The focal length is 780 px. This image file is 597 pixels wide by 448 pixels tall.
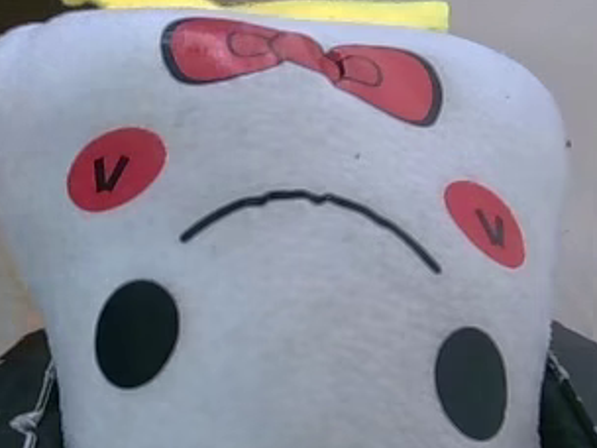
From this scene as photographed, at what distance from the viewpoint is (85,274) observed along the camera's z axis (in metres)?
0.073

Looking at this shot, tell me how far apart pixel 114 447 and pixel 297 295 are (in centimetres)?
2.1

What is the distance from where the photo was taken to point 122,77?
78mm

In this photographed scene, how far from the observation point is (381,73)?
8.3 centimetres

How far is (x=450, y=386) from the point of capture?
0.070 metres

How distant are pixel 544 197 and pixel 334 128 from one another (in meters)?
0.026

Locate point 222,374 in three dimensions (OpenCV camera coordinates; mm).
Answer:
(-7, 13, 66)

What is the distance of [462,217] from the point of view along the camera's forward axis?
0.076 meters

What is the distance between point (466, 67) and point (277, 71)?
0.023 metres

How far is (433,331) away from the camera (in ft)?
0.232

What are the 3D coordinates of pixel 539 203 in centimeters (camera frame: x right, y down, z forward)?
(2.5, -0.2, 8.4)

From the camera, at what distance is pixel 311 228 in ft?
0.229

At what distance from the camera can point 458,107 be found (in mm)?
83

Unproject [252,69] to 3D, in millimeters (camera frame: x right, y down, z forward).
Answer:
(-5, -15, 77)

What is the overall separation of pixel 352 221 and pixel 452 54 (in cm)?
3.0

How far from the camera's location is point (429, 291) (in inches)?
2.81

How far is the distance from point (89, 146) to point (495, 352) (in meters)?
0.044

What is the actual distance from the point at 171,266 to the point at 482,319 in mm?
29
